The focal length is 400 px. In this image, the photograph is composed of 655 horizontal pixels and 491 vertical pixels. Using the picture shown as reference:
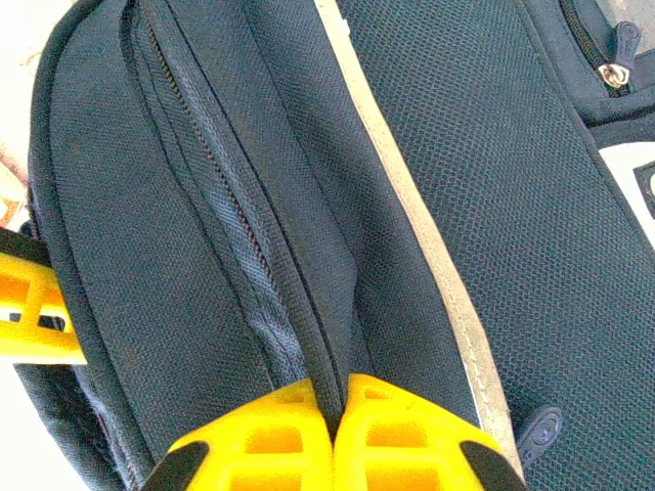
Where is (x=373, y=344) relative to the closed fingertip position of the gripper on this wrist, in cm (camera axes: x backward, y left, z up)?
(-2.8, -1.2, 0.6)

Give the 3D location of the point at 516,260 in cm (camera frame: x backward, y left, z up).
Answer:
(-13.3, -6.2, -0.5)

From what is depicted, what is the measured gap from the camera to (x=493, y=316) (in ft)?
0.421

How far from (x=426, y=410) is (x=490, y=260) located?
7.3 cm

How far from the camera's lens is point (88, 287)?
0.385 ft

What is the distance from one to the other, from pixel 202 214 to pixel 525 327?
0.108 metres

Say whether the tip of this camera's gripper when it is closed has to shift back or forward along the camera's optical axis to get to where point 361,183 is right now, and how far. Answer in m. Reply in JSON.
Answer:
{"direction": "forward", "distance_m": 0.027}

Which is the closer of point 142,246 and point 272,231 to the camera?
point 272,231

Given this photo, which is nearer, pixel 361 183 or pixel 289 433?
pixel 289 433

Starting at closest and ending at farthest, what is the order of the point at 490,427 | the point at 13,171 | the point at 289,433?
the point at 289,433 < the point at 490,427 < the point at 13,171

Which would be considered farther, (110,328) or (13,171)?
(13,171)

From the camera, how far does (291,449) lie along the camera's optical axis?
0.070 meters

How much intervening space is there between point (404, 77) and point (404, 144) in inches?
1.01

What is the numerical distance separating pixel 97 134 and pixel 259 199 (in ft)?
0.272

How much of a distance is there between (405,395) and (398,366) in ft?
0.130

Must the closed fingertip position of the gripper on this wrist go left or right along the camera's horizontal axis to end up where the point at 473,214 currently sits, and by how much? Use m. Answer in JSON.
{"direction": "right", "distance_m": 0.047}

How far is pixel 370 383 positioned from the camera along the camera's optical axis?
0.086 m

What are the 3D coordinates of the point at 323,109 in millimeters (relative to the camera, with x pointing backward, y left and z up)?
(-121, 2, 41)

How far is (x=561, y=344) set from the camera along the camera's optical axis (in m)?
0.129

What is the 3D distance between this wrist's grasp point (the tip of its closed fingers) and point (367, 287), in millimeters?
38

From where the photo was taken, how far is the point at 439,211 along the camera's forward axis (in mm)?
131

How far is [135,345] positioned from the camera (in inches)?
4.47

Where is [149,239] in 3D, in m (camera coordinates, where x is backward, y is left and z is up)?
(-0.120, 0.054, 0.002)

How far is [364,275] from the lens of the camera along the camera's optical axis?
0.123 m

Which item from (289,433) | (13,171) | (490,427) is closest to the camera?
(289,433)

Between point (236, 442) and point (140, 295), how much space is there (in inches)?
2.68

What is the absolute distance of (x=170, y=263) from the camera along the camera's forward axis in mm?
118
